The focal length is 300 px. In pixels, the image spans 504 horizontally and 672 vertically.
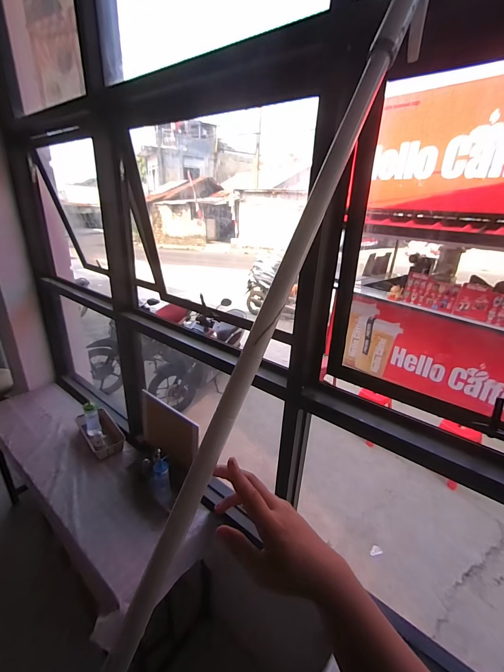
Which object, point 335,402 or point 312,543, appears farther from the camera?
point 335,402

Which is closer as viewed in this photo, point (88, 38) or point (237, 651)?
point (88, 38)

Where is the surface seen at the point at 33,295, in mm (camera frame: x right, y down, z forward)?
(-1307, -243, 1801)

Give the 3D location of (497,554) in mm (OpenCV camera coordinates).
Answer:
(1497, 1334, 1838)

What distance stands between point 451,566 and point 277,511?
2.20 meters

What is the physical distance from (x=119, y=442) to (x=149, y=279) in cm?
83.9

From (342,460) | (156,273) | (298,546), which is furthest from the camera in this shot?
(342,460)

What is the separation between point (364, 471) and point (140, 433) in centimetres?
183.0

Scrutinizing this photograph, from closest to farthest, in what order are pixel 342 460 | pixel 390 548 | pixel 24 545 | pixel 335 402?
1. pixel 335 402
2. pixel 24 545
3. pixel 390 548
4. pixel 342 460

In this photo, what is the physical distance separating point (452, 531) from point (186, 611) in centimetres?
168.2

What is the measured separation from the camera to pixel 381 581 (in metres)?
1.70

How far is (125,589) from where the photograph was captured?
1009 mm

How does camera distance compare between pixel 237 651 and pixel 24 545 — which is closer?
pixel 237 651

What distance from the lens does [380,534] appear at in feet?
6.26

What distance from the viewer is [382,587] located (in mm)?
1677

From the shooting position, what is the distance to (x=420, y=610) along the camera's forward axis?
1564mm

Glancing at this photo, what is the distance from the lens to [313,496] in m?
2.32

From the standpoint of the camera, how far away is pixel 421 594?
162.4 centimetres

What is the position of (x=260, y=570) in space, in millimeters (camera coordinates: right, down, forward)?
(8, 224, 288)

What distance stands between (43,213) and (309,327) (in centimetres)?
172.7

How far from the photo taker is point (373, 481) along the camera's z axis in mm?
2374

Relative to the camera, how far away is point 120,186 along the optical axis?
116.3 cm

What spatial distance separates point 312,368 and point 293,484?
414 millimetres
